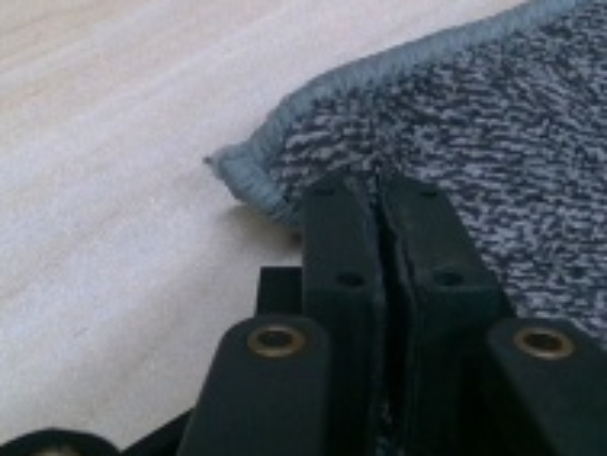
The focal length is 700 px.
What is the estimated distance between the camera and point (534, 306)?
0.310 feet

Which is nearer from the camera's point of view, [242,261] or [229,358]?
[229,358]

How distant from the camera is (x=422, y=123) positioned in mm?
103

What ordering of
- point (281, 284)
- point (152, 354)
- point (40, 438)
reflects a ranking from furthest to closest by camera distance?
1. point (152, 354)
2. point (281, 284)
3. point (40, 438)

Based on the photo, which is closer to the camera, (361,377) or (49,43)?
(361,377)

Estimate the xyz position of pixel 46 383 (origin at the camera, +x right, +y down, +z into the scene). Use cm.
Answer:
(-3.9, 2.4, 10.8)

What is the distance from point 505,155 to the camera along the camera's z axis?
101 mm

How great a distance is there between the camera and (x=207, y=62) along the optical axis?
0.127m

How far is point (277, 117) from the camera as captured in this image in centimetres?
10.0

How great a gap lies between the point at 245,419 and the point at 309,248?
0.026 m

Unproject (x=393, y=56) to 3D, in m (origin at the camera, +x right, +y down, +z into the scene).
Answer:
(0.014, -0.027, 0.108)

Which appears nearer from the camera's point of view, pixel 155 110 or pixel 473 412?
pixel 473 412

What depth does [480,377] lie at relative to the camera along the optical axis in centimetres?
7.4

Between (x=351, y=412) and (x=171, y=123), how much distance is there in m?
0.066

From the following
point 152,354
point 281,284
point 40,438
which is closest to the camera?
point 40,438

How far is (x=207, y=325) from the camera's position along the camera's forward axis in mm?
111

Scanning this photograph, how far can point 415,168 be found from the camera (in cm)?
10.0

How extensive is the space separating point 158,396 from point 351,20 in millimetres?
76

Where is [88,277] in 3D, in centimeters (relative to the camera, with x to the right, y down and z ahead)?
(-3.5, 0.8, 11.3)

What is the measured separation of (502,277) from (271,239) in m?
0.035

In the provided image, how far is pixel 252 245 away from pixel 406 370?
4.1 cm

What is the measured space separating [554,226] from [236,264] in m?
0.050

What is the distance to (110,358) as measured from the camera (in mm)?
109
